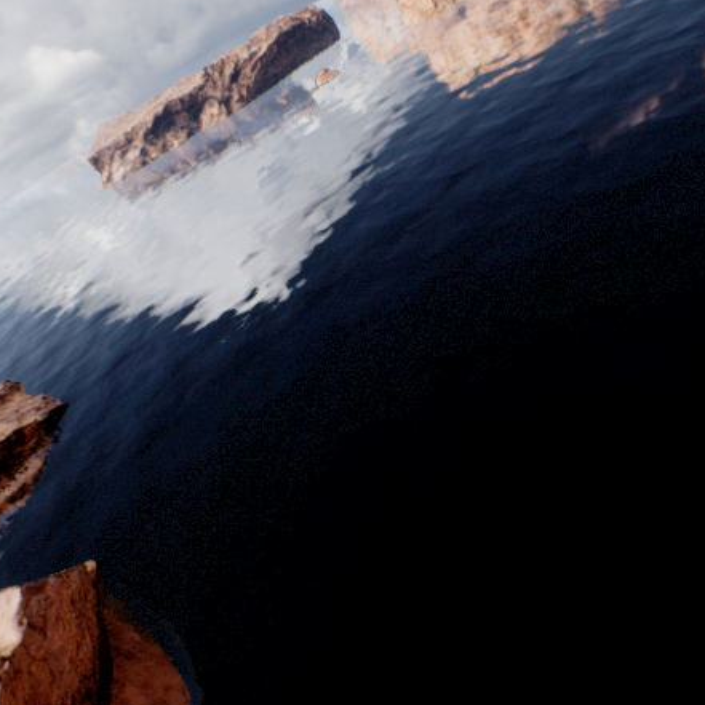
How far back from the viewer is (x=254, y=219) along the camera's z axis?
3000 inches

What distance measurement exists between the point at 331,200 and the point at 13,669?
2212 inches

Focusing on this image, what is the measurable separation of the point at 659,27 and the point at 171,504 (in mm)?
71400

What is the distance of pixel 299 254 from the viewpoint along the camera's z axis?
2336 inches

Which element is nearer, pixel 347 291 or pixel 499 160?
pixel 347 291

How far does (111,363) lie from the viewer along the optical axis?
207 feet

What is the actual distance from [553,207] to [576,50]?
3669 cm

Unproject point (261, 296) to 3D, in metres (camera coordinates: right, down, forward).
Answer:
(-10.09, -6.52, 56.51)

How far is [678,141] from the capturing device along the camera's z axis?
131ft

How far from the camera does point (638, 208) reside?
36706 millimetres

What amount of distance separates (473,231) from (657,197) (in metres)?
14.4

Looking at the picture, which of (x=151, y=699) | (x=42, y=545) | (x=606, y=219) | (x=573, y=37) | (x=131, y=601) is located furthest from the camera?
(x=573, y=37)

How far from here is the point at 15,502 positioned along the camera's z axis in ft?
165

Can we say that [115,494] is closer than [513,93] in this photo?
Yes

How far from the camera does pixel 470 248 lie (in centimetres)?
4346

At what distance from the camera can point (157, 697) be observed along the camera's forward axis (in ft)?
93.4

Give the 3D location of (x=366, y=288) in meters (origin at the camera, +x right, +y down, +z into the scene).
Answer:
(1.34, -6.19, 47.07)

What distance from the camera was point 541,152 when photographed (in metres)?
49.2

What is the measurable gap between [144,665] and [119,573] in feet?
26.4

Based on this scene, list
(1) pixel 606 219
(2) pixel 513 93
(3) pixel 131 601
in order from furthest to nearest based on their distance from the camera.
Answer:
(2) pixel 513 93 → (1) pixel 606 219 → (3) pixel 131 601

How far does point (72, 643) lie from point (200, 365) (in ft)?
90.9

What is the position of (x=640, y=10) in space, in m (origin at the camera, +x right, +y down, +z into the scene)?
(37.23, -44.52, 62.70)

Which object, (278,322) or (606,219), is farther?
(278,322)
